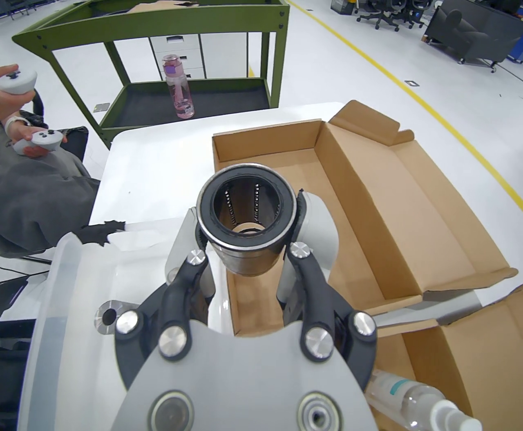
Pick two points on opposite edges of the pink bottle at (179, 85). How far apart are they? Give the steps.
True size ≈ 7.4 cm
Edges: (169, 89), (188, 83)
Size in the image = √((188 - 169)² + (89 - 83)²) = 20 px
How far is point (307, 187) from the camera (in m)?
0.364
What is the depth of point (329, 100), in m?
1.614
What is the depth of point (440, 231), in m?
0.316
